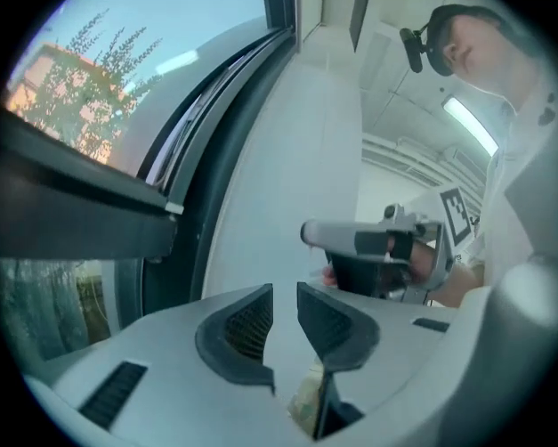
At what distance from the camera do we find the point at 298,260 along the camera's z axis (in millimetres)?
208

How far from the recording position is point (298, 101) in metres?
0.244

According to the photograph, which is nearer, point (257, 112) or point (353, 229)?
point (353, 229)

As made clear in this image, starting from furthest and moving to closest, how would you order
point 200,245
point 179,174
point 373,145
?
point 373,145
point 200,245
point 179,174

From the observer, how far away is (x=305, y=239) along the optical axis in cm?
12.3

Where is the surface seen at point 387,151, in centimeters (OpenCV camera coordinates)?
(145.0, -95.7, 136.1)

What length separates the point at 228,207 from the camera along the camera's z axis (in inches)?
9.13

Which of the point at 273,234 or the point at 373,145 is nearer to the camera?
the point at 273,234

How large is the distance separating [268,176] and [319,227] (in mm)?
152

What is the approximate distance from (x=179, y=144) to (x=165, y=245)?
160 mm

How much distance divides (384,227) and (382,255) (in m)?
0.023

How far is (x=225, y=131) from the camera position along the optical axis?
212 millimetres

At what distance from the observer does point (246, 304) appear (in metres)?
0.074

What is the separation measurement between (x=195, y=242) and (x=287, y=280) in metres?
0.161

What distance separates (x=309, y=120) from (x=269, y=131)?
0.286 feet

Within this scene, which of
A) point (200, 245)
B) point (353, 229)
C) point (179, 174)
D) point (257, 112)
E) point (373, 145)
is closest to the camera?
point (353, 229)

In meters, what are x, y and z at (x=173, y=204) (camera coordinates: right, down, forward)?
(-0.149, -0.026, 0.163)

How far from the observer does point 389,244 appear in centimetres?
9.2

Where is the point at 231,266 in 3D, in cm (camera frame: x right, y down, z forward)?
(-8.1, 7.4, 21.9)

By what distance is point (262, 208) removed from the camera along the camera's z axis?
224 mm

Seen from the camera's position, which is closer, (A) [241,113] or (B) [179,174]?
(B) [179,174]

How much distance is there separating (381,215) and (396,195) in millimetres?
460

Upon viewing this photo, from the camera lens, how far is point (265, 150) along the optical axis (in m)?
0.236
